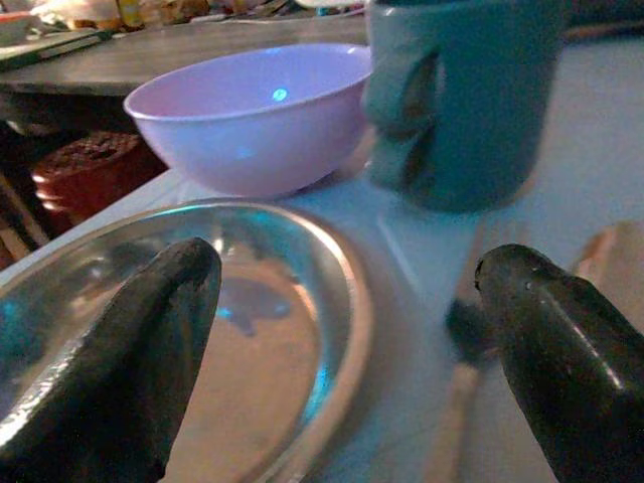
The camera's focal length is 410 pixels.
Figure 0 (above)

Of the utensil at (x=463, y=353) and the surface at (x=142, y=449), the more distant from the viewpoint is the utensil at (x=463, y=353).
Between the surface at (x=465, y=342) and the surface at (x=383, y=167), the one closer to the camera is the surface at (x=465, y=342).
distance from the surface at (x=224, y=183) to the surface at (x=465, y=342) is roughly 12.7 cm
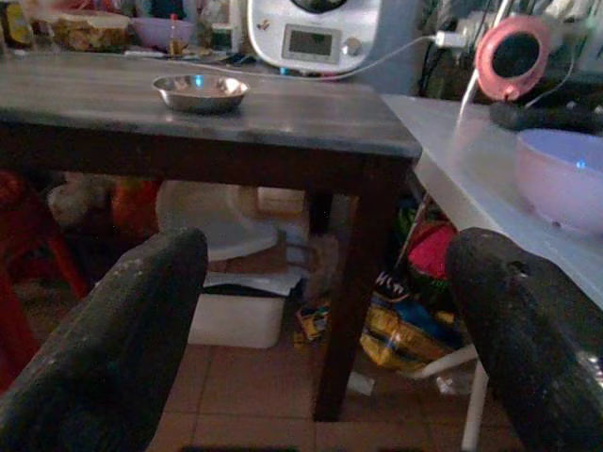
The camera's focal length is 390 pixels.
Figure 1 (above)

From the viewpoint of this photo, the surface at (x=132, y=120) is 43.6 cm away.
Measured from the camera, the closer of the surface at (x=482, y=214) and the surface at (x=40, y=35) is the surface at (x=482, y=214).
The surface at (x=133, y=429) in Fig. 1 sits 6.3 cm from the camera.
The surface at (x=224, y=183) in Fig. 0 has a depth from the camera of 19.5 cm.
